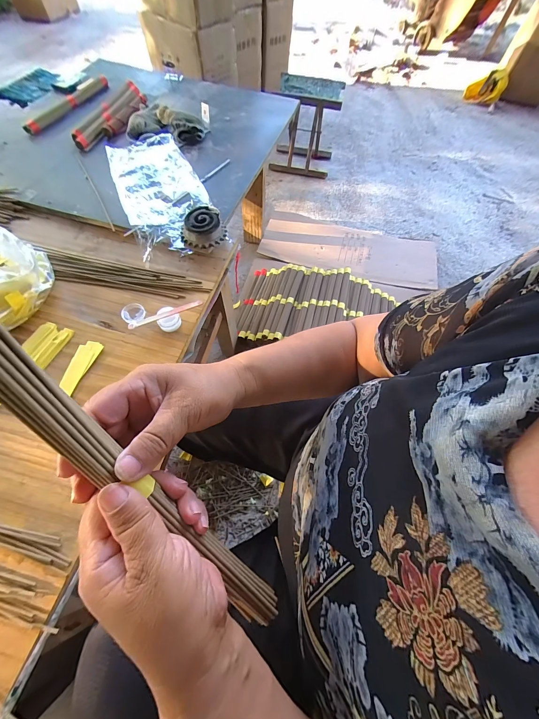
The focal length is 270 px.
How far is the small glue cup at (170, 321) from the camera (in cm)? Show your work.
Endpoints: (169, 306), (169, 333)
Physical size ≈ 4.5 cm
Size in pixels = 333 - 306 = 27 px
Distance = focal length * physical size / size in pixels = 270 * 4.5 / 27 = 45.0 cm
